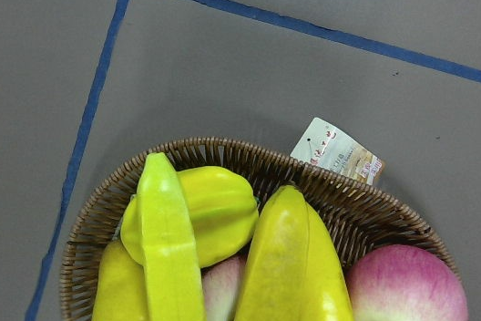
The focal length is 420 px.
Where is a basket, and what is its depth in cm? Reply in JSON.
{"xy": [365, 219], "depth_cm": 33.9}
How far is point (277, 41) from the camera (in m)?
0.361
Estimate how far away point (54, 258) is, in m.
0.367
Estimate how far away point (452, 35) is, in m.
0.356
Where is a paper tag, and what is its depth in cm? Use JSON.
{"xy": [325, 146], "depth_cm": 35.2}
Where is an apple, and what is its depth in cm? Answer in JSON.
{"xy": [408, 298], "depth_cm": 27.2}
